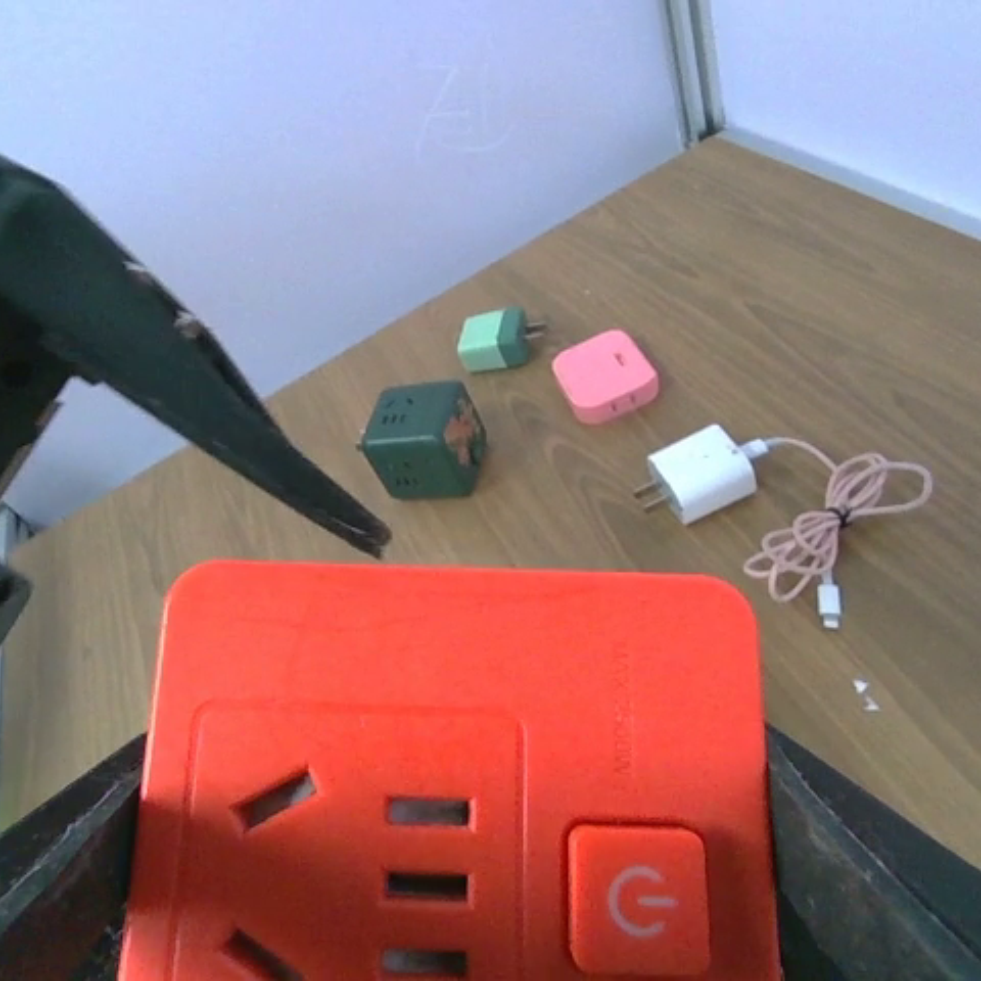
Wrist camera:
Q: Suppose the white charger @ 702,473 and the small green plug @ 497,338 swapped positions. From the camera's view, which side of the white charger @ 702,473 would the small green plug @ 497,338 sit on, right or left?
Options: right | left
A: right
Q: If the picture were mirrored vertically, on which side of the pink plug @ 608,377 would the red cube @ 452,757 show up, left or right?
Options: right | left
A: left
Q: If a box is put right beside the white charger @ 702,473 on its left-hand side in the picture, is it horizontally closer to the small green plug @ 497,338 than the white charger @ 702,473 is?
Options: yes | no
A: yes
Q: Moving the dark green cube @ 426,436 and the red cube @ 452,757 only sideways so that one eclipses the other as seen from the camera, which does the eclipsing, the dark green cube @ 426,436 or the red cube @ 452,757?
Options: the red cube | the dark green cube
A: the red cube
